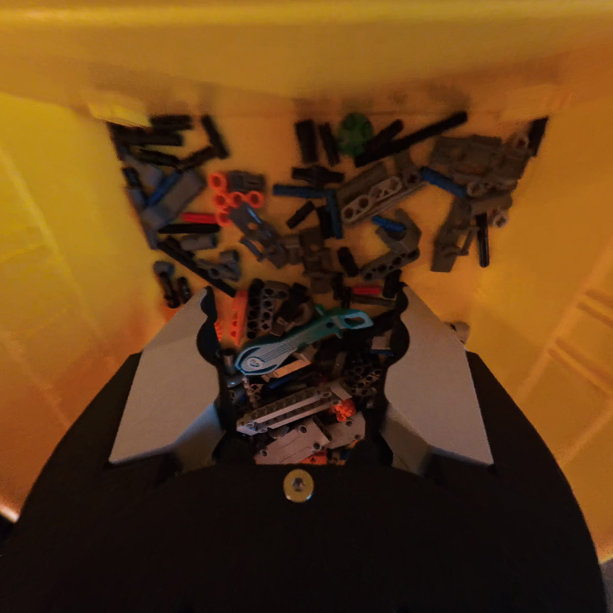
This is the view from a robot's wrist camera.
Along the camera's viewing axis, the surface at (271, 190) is 5 inches out.
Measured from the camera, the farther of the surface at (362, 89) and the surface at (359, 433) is the surface at (359, 433).
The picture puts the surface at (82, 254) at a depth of 4 inches.
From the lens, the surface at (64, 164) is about 4 inches away.
